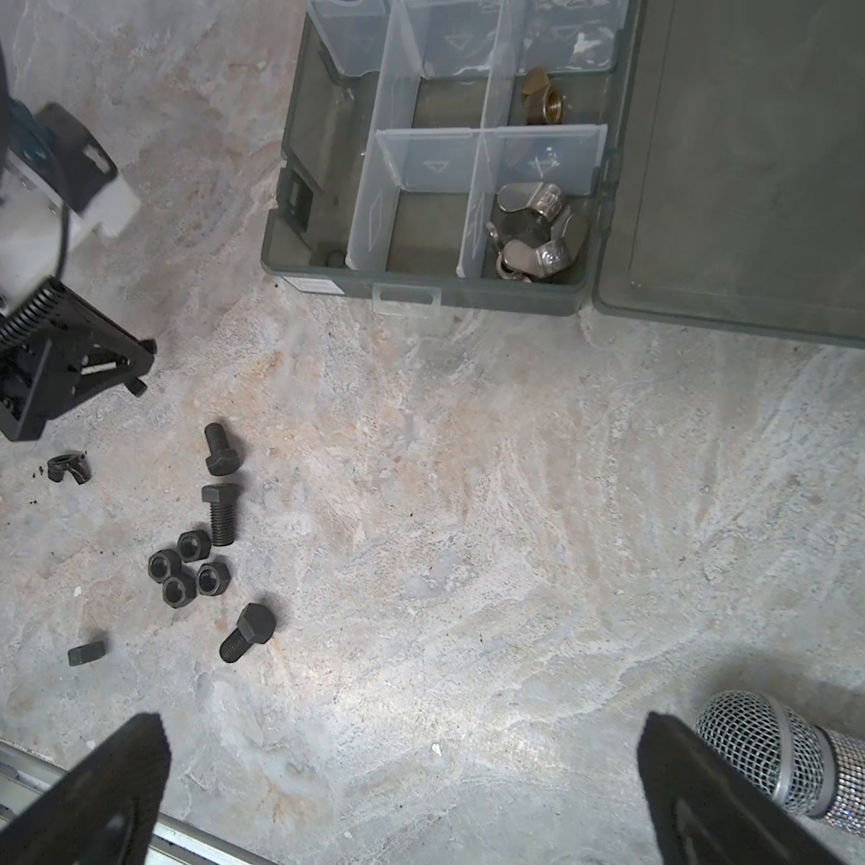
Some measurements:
In the photo, does the smoky-grey organizer box seen at 810,163 need to be moved right or left to come in line with the stationary gripper?
(1) left
(2) right
1
fingertips short of the smoky-grey organizer box seen at 810,163 after moving the gripper 20 centimeters forward?
(1) No
(2) Yes
2
